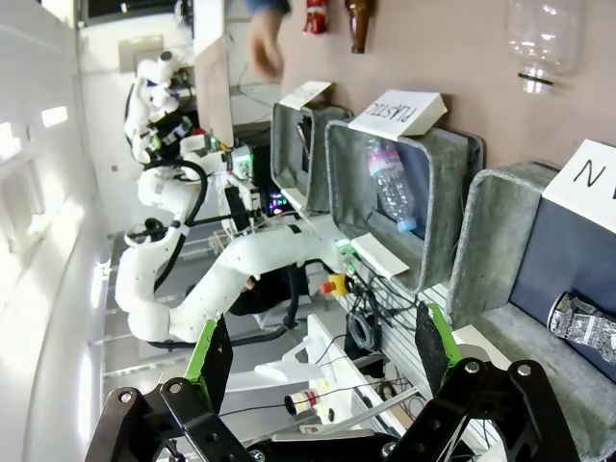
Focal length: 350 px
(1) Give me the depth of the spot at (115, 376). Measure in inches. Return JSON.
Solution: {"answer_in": 116.0}
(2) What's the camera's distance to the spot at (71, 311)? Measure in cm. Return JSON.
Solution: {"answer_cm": 314.6}
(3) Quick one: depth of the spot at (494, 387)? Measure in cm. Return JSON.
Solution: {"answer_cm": 9.2}
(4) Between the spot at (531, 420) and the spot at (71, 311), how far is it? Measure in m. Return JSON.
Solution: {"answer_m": 4.118}
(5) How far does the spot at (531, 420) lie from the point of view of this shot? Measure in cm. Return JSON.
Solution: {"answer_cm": 7.1}
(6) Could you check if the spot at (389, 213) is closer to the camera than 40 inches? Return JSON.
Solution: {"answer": true}
